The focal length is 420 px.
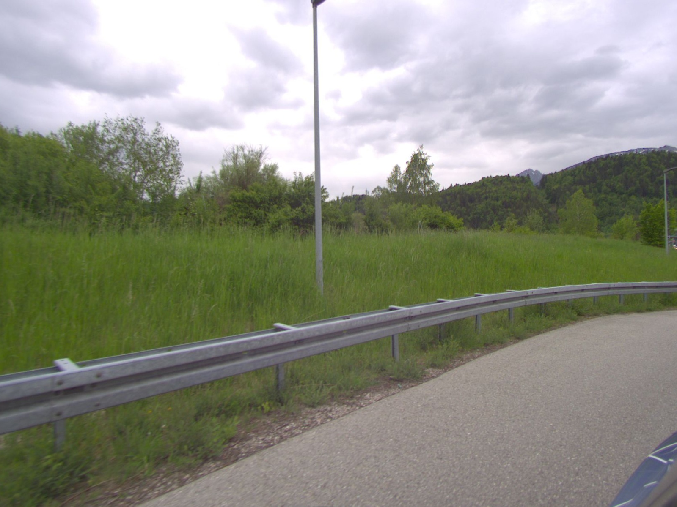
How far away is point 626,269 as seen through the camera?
17.2 meters

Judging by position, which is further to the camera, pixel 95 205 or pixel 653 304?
pixel 653 304

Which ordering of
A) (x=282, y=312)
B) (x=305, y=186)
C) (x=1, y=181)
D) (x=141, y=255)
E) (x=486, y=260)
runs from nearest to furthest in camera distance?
(x=282, y=312), (x=141, y=255), (x=1, y=181), (x=486, y=260), (x=305, y=186)

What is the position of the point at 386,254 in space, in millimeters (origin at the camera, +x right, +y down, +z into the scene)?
(1209, 32, 10820)

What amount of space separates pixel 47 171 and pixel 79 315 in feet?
25.2

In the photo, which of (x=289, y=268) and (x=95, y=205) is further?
(x=95, y=205)

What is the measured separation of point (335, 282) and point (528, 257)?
9.32 m

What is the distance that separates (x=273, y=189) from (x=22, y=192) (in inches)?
319

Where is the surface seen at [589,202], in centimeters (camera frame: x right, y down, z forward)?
(3643, -724, 6235)

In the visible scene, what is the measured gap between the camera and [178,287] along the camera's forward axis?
6561mm

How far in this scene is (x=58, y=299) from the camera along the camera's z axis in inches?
182

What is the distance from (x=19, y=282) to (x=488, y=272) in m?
11.1

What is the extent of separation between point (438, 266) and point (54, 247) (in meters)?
8.51

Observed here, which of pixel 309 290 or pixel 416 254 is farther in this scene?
pixel 416 254

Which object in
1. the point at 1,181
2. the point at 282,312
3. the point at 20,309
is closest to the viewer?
the point at 20,309

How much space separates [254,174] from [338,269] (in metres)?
11.8

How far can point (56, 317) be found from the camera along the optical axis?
4708mm

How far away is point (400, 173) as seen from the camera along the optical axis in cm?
5105

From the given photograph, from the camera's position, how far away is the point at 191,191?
16348 mm

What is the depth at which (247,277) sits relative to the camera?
280 inches

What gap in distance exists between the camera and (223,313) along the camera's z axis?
6140mm

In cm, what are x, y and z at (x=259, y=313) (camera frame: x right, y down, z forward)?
(-125, 91, 659)

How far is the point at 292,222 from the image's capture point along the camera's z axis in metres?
16.7
